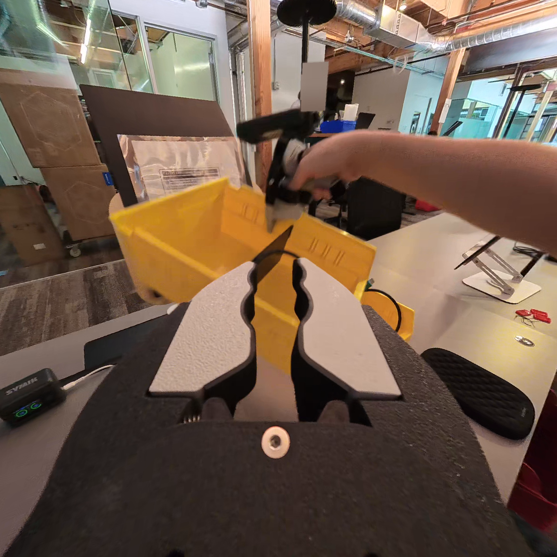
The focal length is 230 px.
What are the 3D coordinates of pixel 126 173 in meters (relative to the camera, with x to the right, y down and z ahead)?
(-0.281, -0.195, 0.433)

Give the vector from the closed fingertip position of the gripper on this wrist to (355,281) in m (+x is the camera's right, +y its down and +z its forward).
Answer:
(0.120, 0.013, 0.217)

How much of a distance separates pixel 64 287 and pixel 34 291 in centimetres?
22.3

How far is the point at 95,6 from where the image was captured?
8.304ft

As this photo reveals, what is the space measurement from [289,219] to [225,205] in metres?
0.134

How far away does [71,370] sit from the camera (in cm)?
49.4

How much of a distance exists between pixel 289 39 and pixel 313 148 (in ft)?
19.556

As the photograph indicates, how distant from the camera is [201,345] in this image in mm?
76

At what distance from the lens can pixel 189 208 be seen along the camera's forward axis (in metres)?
0.364

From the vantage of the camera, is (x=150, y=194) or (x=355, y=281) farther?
(x=150, y=194)

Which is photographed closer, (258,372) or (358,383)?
(358,383)

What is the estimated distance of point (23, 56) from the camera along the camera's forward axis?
12.545ft

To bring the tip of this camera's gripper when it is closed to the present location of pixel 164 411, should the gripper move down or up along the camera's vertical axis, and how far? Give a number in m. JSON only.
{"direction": "down", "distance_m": 0.042}

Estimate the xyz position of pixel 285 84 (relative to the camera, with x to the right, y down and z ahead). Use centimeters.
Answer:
(13.8, -390.7, 471.5)

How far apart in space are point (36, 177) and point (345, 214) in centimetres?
531.1

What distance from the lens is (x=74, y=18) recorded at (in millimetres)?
3378

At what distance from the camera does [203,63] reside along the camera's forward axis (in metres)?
3.538

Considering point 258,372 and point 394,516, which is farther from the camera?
point 258,372

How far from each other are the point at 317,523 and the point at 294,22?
8.188ft

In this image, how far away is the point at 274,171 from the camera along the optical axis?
0.337 meters

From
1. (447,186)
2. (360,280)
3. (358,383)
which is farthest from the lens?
(360,280)

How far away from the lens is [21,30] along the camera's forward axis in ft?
12.116

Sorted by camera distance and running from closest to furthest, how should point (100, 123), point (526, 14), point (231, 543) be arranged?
point (231, 543) → point (100, 123) → point (526, 14)

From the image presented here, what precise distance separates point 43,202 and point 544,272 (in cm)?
389.8

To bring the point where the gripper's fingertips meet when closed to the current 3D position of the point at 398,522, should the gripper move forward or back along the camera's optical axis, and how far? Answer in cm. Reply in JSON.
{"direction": "back", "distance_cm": 10.4}

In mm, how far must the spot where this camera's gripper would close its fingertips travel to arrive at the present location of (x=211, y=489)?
112

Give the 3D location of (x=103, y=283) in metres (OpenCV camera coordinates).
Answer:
(-1.624, 0.050, 2.164)
